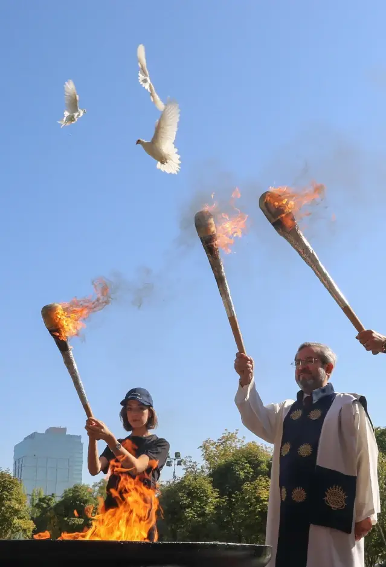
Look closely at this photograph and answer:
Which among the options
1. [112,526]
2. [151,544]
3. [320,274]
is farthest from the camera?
[320,274]

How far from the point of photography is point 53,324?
5.27m

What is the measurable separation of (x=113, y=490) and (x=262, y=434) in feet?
4.15

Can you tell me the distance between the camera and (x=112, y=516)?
14.4 ft

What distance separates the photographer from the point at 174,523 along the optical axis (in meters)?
31.1

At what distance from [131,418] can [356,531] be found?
1961 millimetres

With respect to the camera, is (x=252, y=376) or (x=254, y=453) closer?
(x=252, y=376)

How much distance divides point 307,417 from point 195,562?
2.59m

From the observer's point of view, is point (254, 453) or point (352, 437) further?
point (254, 453)

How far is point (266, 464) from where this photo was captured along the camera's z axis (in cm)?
3397

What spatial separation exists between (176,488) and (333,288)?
29.2 m

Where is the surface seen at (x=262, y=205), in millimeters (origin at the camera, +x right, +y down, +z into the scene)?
(528, -590, 5117)

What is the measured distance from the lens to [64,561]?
8.53 feet

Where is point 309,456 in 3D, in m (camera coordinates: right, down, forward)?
(0.86, 1.28, 4.99)

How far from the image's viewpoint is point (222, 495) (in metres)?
33.8

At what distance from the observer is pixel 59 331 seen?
17.5 feet

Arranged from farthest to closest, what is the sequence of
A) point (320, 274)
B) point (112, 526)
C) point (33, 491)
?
point (33, 491)
point (320, 274)
point (112, 526)

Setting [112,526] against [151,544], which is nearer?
[151,544]

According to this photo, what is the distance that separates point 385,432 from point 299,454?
33915 millimetres

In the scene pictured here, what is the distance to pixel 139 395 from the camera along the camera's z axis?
5.63 metres

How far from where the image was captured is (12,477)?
3519 cm

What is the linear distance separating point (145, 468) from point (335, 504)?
57.0 inches

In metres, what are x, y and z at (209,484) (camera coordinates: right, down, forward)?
(0.79, 9.68, 32.47)
